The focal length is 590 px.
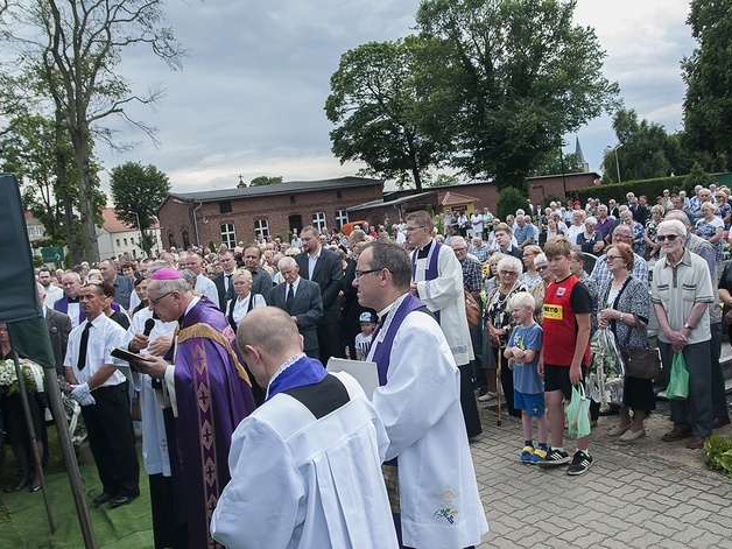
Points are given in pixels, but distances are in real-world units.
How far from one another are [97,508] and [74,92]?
21829mm

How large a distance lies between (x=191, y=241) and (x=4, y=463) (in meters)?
44.1

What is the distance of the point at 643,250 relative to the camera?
11.2 m

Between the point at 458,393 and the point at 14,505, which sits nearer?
the point at 458,393

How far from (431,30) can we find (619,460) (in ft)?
132

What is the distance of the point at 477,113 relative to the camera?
40609mm

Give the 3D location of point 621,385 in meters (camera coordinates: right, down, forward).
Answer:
(2.33, 1.01, 5.32)

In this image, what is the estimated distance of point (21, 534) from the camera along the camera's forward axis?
562 centimetres

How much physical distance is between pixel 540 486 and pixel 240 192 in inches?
1933

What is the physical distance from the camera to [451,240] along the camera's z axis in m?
7.85

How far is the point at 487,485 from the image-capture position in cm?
513

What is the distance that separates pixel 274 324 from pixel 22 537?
16.0ft

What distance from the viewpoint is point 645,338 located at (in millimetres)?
5476

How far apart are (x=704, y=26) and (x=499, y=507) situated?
41.6 metres

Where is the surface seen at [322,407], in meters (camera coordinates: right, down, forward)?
(-0.15, 0.45, 2.01)

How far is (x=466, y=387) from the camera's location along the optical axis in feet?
19.8

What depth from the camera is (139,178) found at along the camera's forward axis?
76702 mm

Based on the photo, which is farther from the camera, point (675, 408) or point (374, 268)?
point (675, 408)

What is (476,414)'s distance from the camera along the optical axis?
6329 millimetres

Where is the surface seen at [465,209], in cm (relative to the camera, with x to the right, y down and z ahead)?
(735, -480, 4341)

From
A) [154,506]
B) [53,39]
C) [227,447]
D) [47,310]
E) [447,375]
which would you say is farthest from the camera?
[53,39]

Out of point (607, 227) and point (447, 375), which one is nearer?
point (447, 375)

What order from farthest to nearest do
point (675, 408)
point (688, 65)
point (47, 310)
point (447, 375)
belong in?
point (688, 65), point (47, 310), point (675, 408), point (447, 375)
